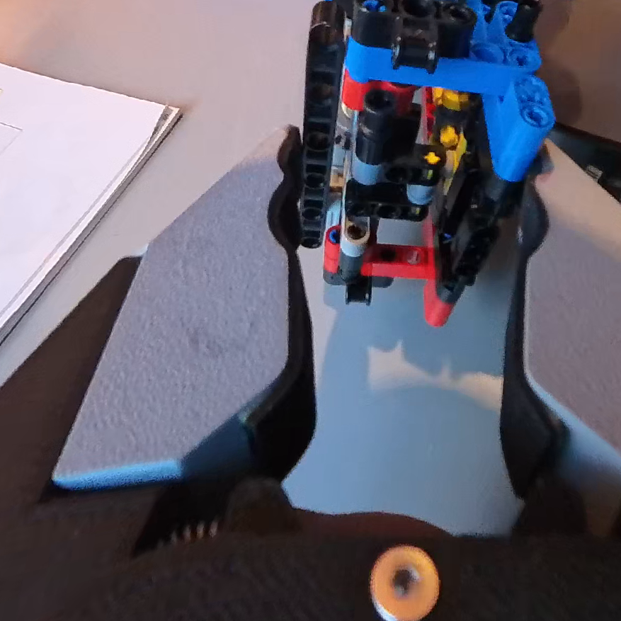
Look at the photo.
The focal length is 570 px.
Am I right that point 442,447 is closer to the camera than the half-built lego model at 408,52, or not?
no
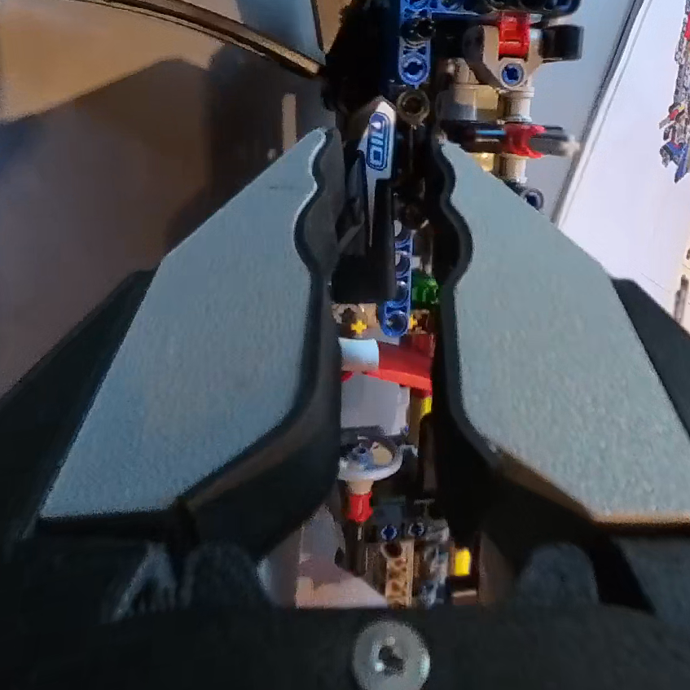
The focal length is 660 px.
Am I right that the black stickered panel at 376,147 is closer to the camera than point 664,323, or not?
no
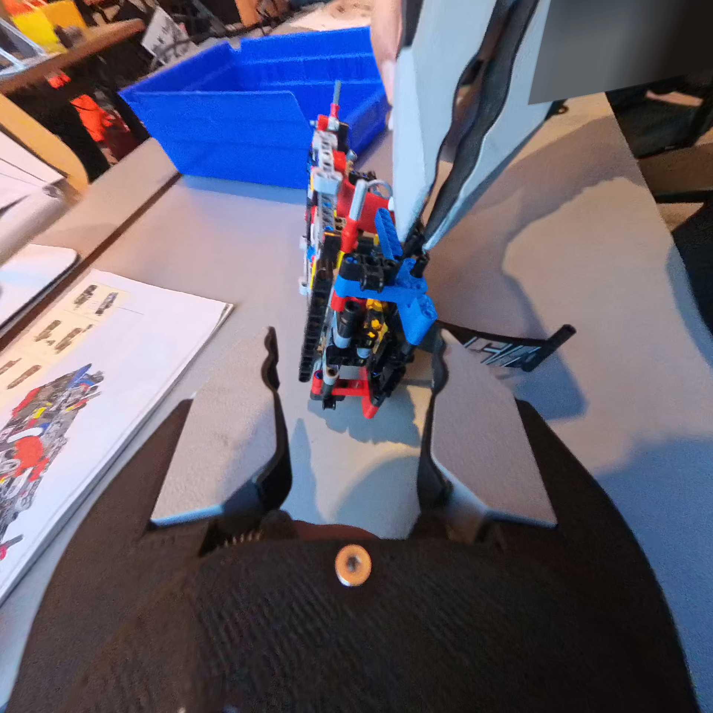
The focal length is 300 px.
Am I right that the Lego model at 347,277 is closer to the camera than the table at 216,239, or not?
yes
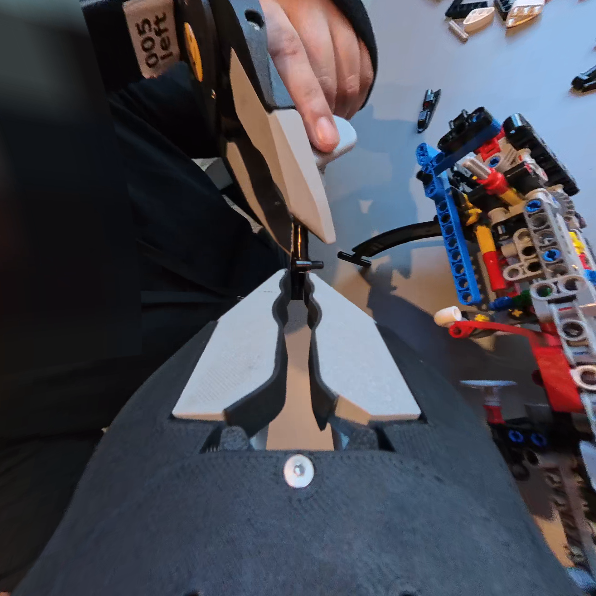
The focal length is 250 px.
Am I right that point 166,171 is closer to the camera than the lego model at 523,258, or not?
no
